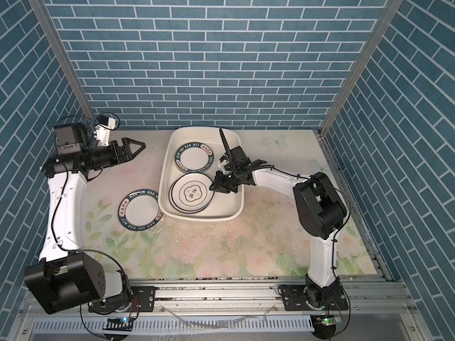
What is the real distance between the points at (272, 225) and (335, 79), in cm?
69.7
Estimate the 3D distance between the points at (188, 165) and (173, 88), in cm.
35.5
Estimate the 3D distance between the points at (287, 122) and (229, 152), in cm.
59.1
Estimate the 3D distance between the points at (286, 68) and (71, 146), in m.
0.871
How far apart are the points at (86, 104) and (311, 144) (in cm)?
112.1
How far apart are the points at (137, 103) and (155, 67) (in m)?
0.221
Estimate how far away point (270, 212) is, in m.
0.953
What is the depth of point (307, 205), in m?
0.531
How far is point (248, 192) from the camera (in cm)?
100.5
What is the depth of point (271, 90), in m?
1.085
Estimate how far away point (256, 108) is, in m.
1.171
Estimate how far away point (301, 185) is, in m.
0.555
